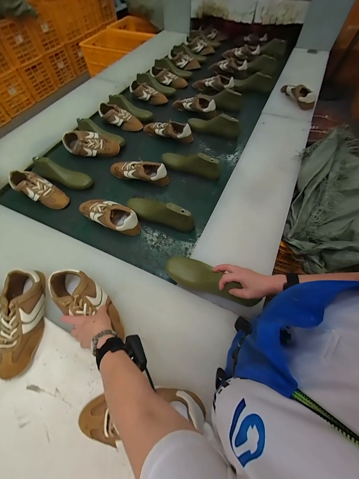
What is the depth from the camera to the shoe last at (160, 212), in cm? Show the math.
Opposite edges: (127, 202), (194, 223)
True span across the line of sight ≈ 24.9 cm
Span in pixels = √((194 - 127)² + (223 - 202)²) = 70 px
Focal length ≈ 200 px
Distance = focal length · true span / span in pixels = 200 · 24.9 / 70 = 71.1 cm
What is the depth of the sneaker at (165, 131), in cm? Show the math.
Opposite edges: (144, 126), (193, 137)
True span across the line of sight ≈ 24.8 cm
Span in pixels = √((193 - 144)² + (137 - 126)²) = 50 px
Distance = focal length · true span / span in pixels = 200 · 24.8 / 50 = 99.2 cm
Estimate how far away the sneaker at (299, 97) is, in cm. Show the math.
Opposite edges: (285, 85), (312, 108)
True span across the line of sight ≈ 19.9 cm
Span in pixels = √((312 - 285)² + (108 - 85)²) = 35 px
Distance = focal length · true span / span in pixels = 200 · 19.9 / 35 = 113.7 cm
